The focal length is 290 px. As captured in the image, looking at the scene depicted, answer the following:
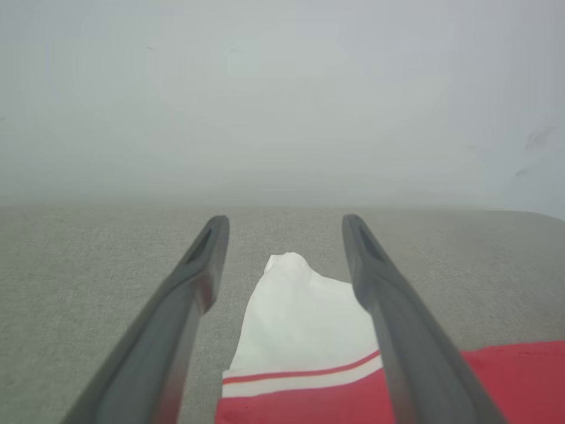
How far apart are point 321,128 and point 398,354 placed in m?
0.50

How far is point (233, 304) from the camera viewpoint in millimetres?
269

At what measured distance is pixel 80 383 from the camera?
20.0 cm

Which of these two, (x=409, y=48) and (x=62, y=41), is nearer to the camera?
(x=62, y=41)

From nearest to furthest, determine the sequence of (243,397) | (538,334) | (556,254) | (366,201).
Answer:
(243,397)
(538,334)
(556,254)
(366,201)

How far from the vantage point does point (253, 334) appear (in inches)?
9.71

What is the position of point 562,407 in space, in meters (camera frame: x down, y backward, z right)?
(0.167, -0.224, 0.236)

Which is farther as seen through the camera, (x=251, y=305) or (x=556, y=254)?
(x=556, y=254)

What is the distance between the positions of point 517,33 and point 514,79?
89 mm

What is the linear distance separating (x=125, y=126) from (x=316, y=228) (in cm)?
34.1

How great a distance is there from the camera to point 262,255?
32.9cm

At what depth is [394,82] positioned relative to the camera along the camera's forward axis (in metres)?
0.50

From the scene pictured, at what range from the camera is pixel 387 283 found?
2.93 inches

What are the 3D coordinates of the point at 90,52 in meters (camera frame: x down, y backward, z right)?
(-0.219, -0.392, -0.264)

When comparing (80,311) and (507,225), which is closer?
(80,311)

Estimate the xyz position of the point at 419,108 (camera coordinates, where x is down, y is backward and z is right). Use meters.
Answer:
(-0.200, -0.538, 0.265)

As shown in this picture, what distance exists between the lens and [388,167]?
0.61 m

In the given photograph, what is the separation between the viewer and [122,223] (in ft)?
1.15

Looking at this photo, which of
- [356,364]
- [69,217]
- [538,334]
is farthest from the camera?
[69,217]

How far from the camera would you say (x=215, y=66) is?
0.43 metres

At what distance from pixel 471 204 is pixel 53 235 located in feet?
2.81

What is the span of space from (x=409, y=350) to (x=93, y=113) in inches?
20.63

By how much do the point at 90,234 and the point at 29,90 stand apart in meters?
0.26
